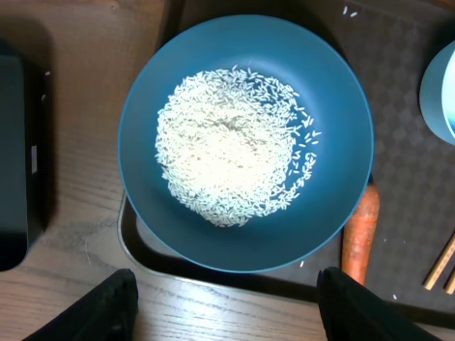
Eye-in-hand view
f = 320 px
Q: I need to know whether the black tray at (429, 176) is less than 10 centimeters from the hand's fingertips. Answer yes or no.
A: No
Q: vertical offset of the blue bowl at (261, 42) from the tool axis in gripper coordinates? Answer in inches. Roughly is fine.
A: 2 up
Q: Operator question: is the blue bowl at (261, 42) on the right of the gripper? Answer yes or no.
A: Yes
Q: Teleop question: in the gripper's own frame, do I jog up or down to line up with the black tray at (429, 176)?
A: down
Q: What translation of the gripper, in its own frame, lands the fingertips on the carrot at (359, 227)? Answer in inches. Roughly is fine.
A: 5 right; 4 down; 7 forward
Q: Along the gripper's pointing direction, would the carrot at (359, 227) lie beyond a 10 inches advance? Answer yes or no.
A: No
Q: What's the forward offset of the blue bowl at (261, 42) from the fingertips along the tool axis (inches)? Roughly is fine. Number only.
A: 8
